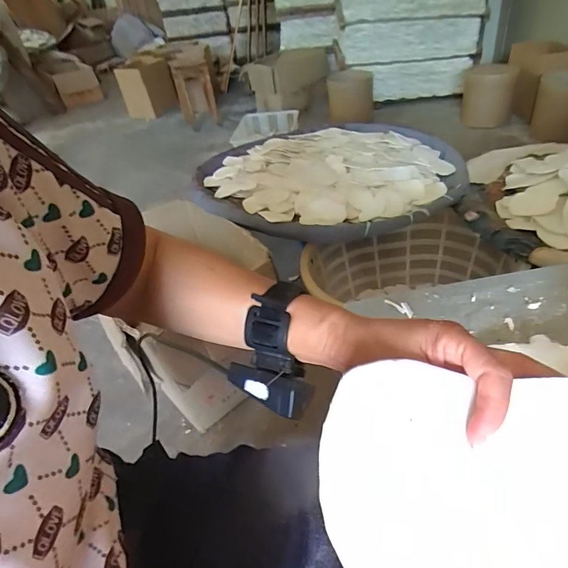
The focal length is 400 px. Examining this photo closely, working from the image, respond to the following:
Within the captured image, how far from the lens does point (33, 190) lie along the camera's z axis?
0.233m

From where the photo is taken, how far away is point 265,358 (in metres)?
0.323

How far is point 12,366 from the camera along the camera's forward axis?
18.4cm

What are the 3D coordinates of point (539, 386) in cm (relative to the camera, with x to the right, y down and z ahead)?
(15.2, 6.1, 22.1)

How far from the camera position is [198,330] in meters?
0.347

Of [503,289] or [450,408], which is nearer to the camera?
[450,408]

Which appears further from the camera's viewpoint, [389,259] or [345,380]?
[389,259]

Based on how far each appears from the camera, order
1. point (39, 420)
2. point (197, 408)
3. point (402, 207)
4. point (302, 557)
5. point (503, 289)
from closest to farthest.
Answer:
1. point (39, 420)
2. point (302, 557)
3. point (503, 289)
4. point (197, 408)
5. point (402, 207)

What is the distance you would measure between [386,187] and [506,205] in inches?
13.46

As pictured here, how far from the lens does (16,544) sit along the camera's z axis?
175 millimetres

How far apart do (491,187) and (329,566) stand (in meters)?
1.169

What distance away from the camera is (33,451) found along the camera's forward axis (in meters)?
0.190

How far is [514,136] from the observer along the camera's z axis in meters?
2.136

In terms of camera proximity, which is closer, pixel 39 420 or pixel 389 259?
pixel 39 420

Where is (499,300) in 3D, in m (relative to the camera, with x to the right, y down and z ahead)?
(0.281, 0.021, 0.488)

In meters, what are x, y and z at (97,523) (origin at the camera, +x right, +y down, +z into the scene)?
(-0.110, 0.144, 0.254)

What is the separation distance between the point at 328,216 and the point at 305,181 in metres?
0.256

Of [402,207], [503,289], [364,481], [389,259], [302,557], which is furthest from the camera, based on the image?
[389,259]

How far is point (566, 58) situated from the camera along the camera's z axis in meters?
1.978

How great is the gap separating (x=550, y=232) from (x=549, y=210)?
0.066 m

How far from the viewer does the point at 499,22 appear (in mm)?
2199

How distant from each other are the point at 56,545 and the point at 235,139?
2.614 metres
